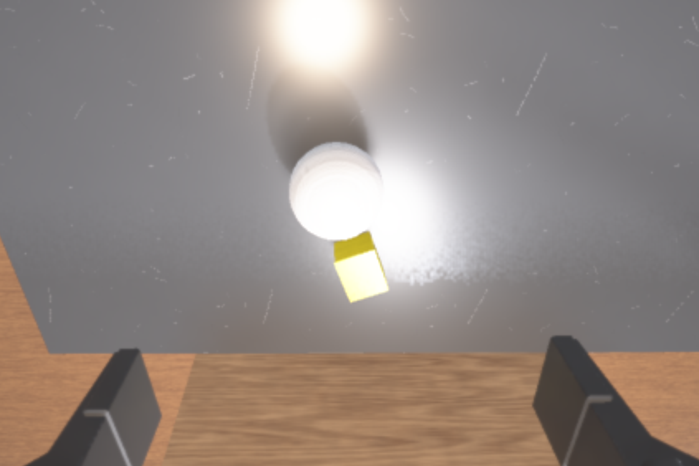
the block located at (359, 266) L-R distance from jaws ... Right 0.014 m
remaining fingertip advance to the ball located at (336, 190) ... 0.147 m
point (81, 199) left-right offset from the gripper axis ... Left 0.168 m
end effector lateral offset to point (306, 50) ... Left 0.018 m
tool tip to the block located at (359, 266) along axis ... 0.176 m
